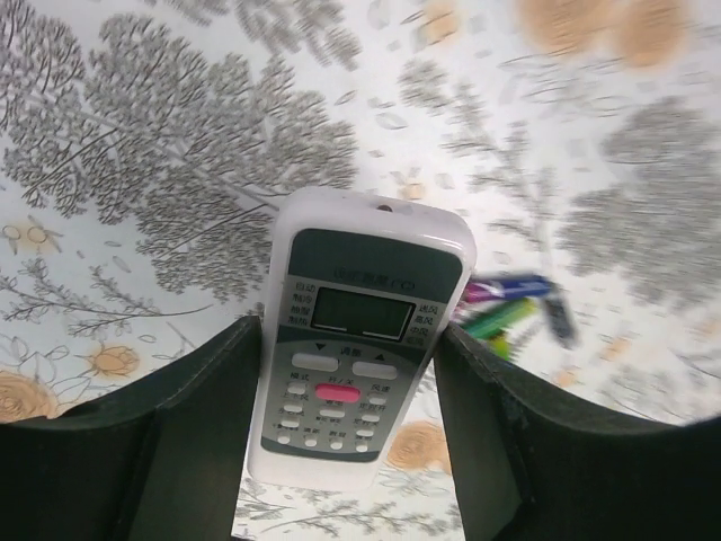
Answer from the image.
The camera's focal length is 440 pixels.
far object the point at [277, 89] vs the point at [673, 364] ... The point at [673, 364]
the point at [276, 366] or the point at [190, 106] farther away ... The point at [190, 106]
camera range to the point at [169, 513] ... 0.074 m
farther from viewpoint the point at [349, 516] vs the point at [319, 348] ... The point at [349, 516]
